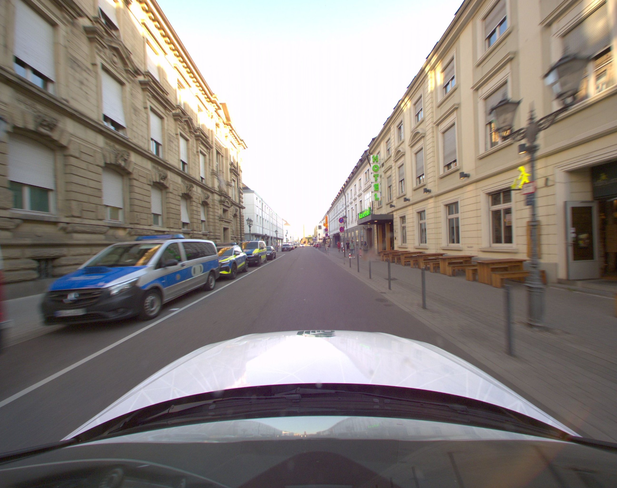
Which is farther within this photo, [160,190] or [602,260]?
[160,190]

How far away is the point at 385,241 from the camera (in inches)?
977

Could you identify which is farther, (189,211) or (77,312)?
(189,211)

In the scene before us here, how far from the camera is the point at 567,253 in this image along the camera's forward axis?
6.55 meters

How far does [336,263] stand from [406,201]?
685 centimetres

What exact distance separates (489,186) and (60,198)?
17.7 metres

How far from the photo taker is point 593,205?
6604 mm

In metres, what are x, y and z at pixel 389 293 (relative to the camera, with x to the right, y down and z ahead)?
(2.33, 1.51, 7.01)

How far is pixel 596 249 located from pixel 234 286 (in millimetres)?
11624

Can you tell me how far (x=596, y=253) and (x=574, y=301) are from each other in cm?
352

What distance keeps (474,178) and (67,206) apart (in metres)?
17.5

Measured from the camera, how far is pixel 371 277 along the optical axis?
1031cm

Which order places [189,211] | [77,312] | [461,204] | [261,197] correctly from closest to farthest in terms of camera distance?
1. [77,312]
2. [461,204]
3. [189,211]
4. [261,197]

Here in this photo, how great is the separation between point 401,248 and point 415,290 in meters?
11.2

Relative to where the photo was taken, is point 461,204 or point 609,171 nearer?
point 609,171

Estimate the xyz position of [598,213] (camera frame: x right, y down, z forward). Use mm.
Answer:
(8919, -900, 7208)

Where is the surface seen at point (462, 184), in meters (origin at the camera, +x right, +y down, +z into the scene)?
(7.05, -2.71, 10.90)

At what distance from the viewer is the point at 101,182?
11.2 metres

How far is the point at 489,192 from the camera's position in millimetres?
9601

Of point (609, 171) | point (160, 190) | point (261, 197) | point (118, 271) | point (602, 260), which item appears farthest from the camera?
point (261, 197)

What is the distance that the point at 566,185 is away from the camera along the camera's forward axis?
677cm

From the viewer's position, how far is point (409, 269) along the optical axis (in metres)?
12.3

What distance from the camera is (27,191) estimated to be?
28.7ft
